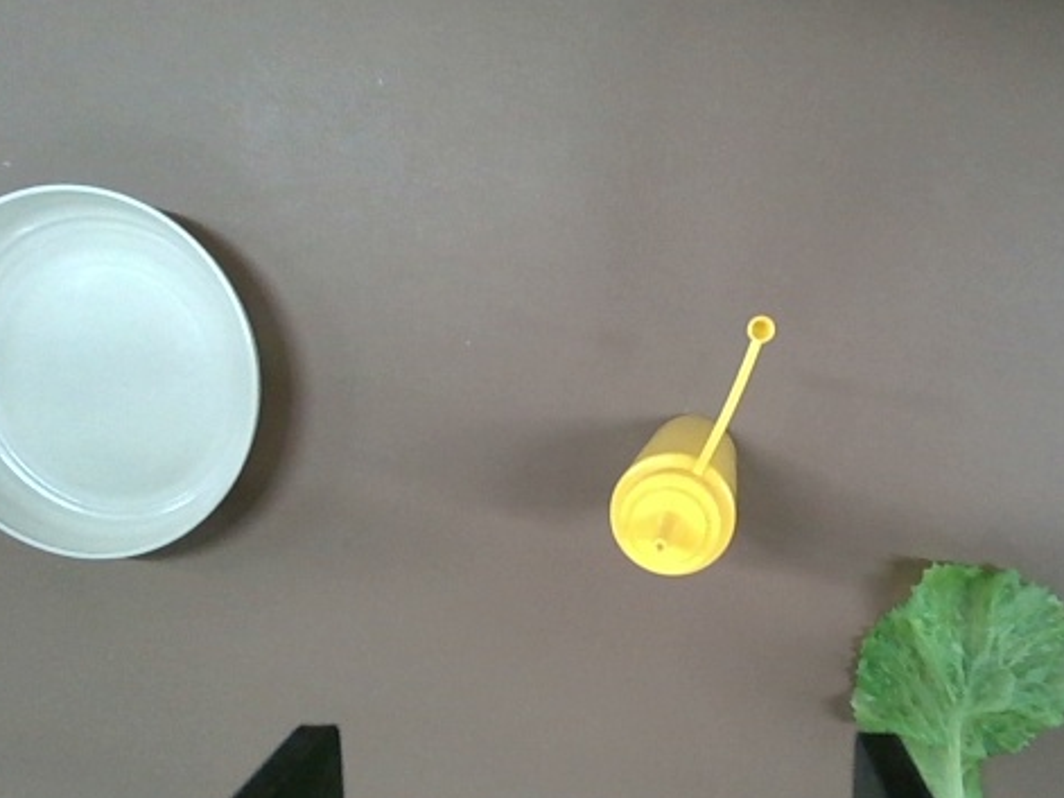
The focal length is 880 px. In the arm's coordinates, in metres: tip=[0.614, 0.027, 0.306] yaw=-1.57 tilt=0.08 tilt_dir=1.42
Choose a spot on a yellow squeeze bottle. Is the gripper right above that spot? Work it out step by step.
Yellow squeeze bottle: pixel (674, 502)
Where the gripper would land: (662, 554)
Error right in the picture: about 0.005 m
Error up in the picture: about 0.019 m
Picture right, in the arm's axes = (cos(yaw), sin(yaw)) = (cos(-1.57), sin(-1.57)) = (0.001, -1.000)
Picture up, in the arm's axes = (-sin(yaw), cos(yaw)) = (1.000, 0.001)
Move = error right * picture right + error up * picture up = 0.005 * (0.001, -1.000) + 0.019 * (1.000, 0.001) = (0.019, -0.005) m
Goal = tip + move = (0.614, 0.027) + (0.019, -0.005) = (0.633, 0.022) m
Distance to move = sqrt(0.019^2 + (-0.005)^2) = 0.01965 m
Lined up (within 0.02 m)? 0.01965 < 0.02, so yes
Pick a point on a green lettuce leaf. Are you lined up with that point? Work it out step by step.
Green lettuce leaf: pixel (977, 665)
Where the gripper would land: (662, 554)
Error right in the picture: about 0.153 m
Error up in the picture: about -0.092 m
Picture right, in the arm's axes = (cos(yaw), sin(yaw)) = (cos(-1.57), sin(-1.57)) = (0.001, -1.000)
Picture up, in the arm's axes = (-sin(yaw), cos(yaw)) = (1.000, 0.001)
Move = error right * picture right + error up * picture up = 0.153 * (0.001, -1.000) + (-0.092) * (1.000, 0.001) = (-0.092, -0.153) m
Goal = tip + move = (0.614, 0.027) + (-0.092, -0.153) = (0.522, -0.126) m
Distance to move = sqrt((-0.092)^2 + (-0.153)^2) = 0.179 m
Lined up (within 0.02 m)? 0.179 >= 0.02, so no
